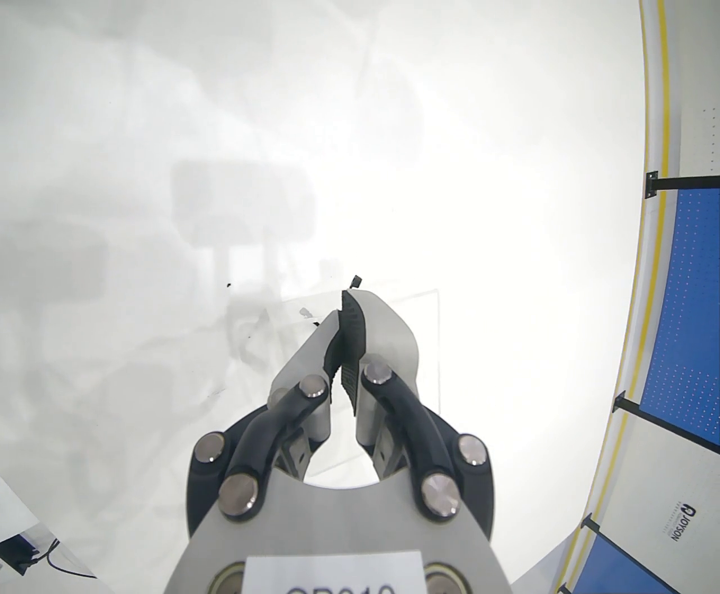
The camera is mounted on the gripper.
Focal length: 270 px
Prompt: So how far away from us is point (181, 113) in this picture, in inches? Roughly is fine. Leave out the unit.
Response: 5

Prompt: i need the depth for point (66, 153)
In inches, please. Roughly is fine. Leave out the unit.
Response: 4

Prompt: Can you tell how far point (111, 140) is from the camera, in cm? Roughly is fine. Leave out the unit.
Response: 12

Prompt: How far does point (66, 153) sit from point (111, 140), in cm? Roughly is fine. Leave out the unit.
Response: 2

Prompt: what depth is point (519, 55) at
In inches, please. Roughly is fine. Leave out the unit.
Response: 8

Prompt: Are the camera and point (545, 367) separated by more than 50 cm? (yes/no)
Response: No

